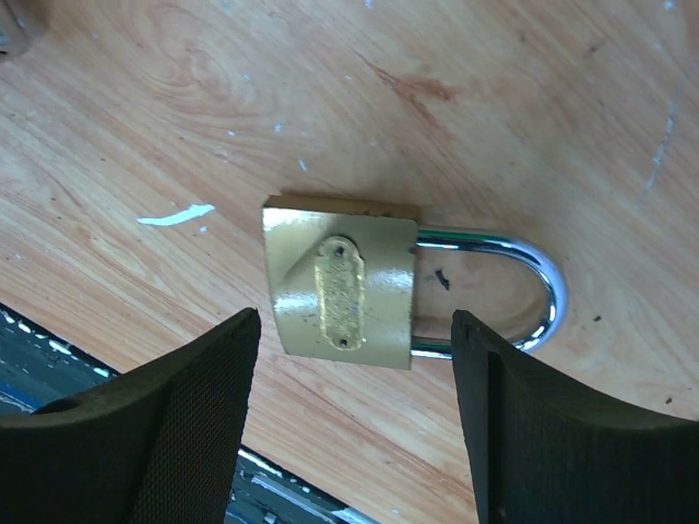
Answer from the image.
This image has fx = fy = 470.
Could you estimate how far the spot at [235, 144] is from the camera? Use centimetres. about 15.4 centimetres
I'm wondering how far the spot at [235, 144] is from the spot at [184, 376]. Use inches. about 3.4 inches
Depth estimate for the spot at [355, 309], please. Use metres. about 0.161 metres
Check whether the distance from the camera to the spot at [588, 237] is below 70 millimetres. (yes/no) no
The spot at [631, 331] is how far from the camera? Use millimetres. about 161 millimetres
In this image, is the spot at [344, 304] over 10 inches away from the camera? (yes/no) no
